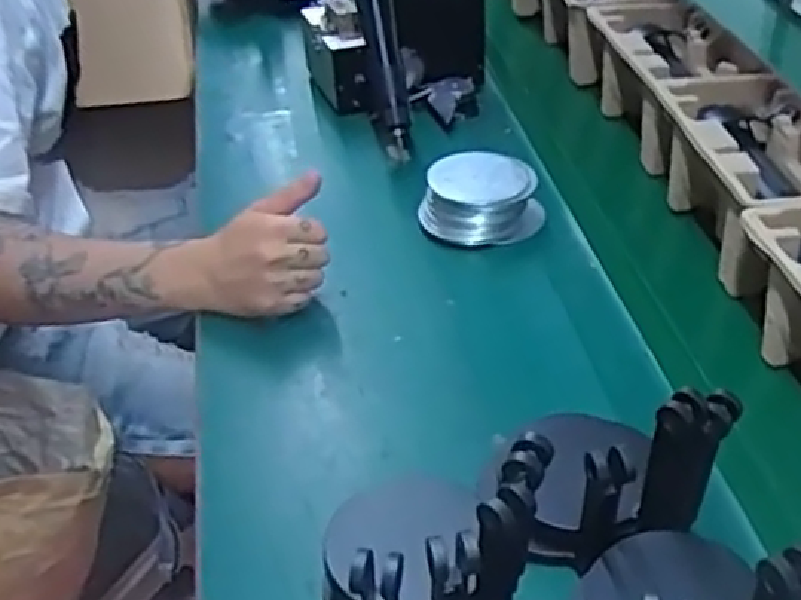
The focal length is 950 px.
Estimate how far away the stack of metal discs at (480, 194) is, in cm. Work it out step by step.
Opposite edges: (416, 213), (545, 213)
Real span ≈ 12.1 cm
Span in pixels = 545 - 416 = 129 px
Distance = focal length * real span / span in pixels = 950 * 12.1 / 129 = 89.1 cm
